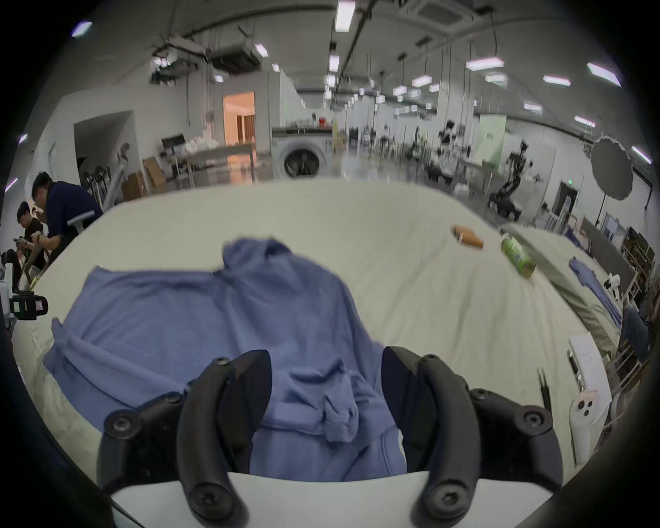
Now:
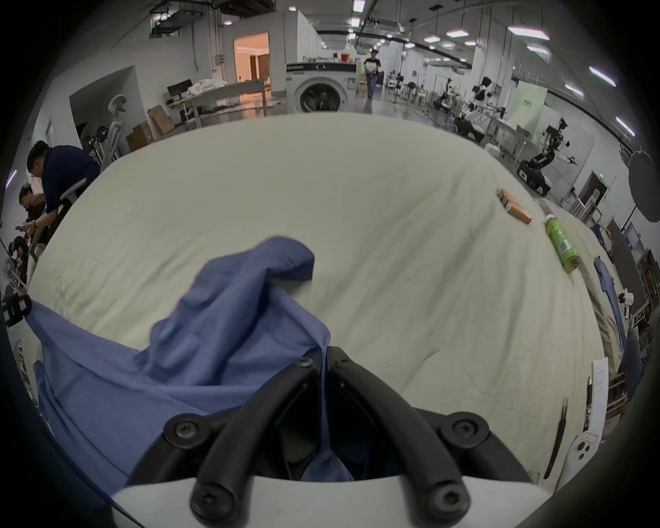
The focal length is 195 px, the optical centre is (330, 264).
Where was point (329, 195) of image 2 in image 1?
[315, 248]
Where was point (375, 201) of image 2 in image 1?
[348, 250]
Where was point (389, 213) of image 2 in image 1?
[358, 258]
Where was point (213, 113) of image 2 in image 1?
[202, 170]
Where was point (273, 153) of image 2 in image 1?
[270, 217]
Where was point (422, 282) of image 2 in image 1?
[383, 298]
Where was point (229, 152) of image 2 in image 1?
[233, 214]
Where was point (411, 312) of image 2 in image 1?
[376, 316]
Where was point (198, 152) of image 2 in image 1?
[204, 211]
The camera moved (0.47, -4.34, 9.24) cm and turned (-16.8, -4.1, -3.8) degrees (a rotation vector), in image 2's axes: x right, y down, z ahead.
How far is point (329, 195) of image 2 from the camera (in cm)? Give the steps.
Same point in image 1: (315, 248)
Lens distortion: small
Corrected for the turn = (315, 248) rotated by (16.8, 4.1, 3.8) degrees = (332, 187)
Disparity in y = 187 - 195 = -8 px, too small to triangulate
Depth ~ 25.2 cm
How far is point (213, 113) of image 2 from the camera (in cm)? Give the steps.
Same point in image 1: (202, 170)
Lens distortion: too large to triangulate
Depth ~ 374.7 cm
